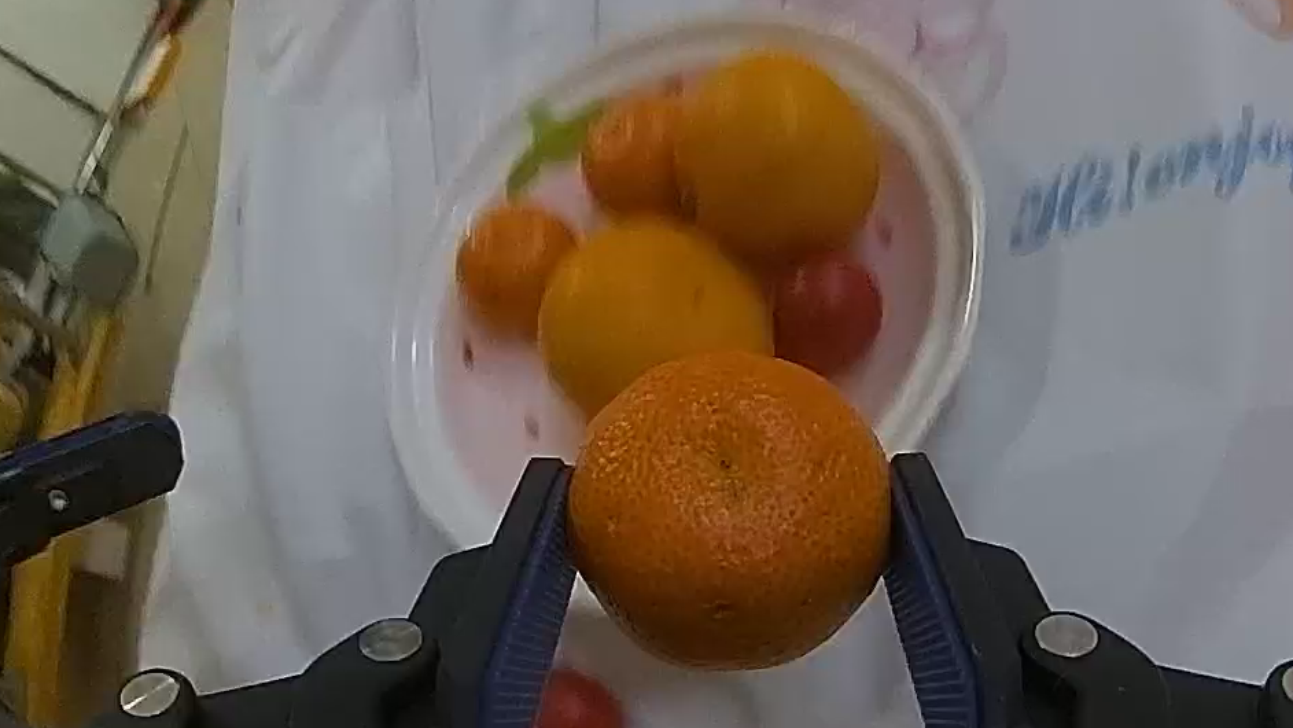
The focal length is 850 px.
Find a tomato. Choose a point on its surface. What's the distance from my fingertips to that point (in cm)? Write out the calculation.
Where the fingertips would meet: pixel (737, 499), depth ≈ 12.9 cm
Tomato: pixel (826, 301), depth ≈ 22.1 cm
Forward = object depth - fingertip depth = 22.1 - 12.9 = 9.2 cm
Right of the fingertips ≈ 2.4 cm
Down from the fingertips ≈ -2.7 cm
Total distance = √(forward² + right² + down²) = √(9.2² + 2.4² + (-2.7)²) = 9.9 cm
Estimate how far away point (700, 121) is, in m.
0.233
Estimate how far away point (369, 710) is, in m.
0.064
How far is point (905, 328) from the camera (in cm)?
22.6
